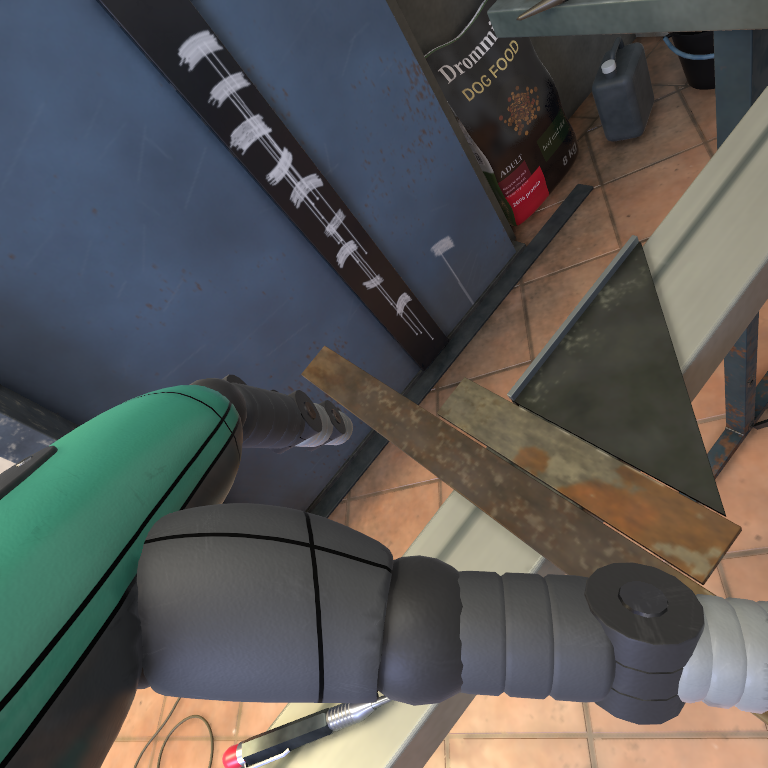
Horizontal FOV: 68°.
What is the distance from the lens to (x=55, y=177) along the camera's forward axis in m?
1.05

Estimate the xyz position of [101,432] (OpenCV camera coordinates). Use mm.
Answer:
(-52, 9, 106)

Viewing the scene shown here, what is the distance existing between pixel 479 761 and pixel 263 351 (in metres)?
1.03

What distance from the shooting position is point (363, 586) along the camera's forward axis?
86 mm

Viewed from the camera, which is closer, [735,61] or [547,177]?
[735,61]

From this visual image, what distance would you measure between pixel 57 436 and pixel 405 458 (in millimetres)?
918

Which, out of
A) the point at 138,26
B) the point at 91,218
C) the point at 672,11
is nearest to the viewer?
the point at 672,11

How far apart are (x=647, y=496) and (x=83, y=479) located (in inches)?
11.18

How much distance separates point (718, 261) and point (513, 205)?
1632 mm

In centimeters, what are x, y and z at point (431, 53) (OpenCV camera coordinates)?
(13.6, -94.4, 163.1)

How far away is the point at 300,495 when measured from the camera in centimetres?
171.7

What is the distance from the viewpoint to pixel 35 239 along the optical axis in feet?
3.50

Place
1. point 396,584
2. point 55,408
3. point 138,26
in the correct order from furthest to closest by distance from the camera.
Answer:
1. point 55,408
2. point 138,26
3. point 396,584

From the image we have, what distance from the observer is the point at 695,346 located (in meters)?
0.34

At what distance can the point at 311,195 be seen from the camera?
4.395ft

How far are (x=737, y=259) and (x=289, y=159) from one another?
110.3cm

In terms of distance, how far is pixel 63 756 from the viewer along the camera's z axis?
0.07 meters

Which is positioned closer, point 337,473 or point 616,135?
point 337,473

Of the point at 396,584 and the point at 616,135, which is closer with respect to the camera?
the point at 396,584

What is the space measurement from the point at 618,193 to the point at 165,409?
1.95 meters

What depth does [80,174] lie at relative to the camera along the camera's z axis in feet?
3.51

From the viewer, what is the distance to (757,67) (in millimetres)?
612

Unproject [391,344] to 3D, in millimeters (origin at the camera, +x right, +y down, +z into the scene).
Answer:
(22, -118, 1699)
